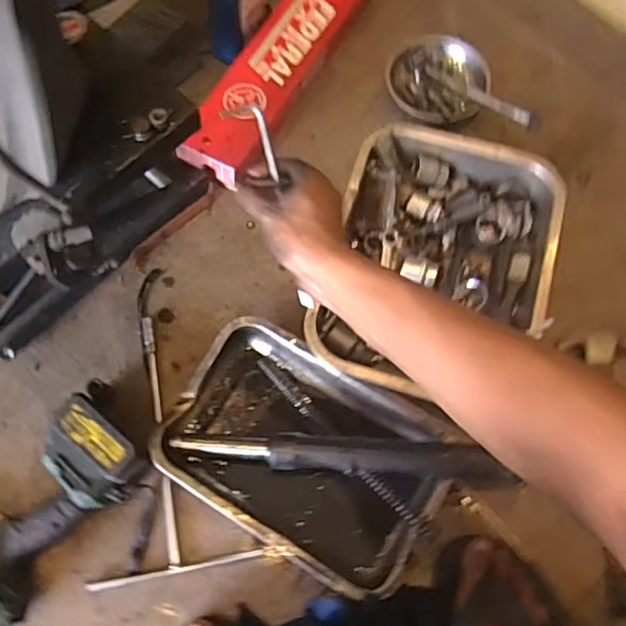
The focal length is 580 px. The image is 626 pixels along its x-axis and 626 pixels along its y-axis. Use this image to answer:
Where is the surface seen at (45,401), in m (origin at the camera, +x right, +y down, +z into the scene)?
(-0.343, 0.113, 0.708)

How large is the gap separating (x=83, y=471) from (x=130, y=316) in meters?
0.227

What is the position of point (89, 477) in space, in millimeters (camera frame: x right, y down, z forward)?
(-241, 177, 596)

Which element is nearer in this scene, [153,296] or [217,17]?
[153,296]

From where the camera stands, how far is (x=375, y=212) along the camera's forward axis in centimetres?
81.5

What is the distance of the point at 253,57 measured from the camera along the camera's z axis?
0.881 m

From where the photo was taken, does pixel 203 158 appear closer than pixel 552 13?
Yes

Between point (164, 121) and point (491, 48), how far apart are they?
24.38 inches

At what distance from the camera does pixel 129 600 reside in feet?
2.063

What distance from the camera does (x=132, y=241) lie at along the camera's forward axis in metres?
0.780

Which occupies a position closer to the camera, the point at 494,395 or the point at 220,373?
the point at 494,395

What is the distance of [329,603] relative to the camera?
0.609 m

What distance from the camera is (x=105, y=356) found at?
0.724 meters

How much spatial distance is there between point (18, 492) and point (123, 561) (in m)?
0.152

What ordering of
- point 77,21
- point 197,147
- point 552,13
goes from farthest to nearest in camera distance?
point 552,13
point 197,147
point 77,21

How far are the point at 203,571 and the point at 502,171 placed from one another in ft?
2.073

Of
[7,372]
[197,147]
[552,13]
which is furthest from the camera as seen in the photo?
[552,13]

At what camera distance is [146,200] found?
2.607 ft

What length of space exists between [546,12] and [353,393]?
77.0 centimetres

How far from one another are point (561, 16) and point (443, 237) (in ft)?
1.658

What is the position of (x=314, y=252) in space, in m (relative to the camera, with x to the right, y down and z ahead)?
(0.000, -0.044, 0.437)

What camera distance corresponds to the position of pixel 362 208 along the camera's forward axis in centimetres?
82.7

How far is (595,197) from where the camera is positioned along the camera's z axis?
0.902 meters
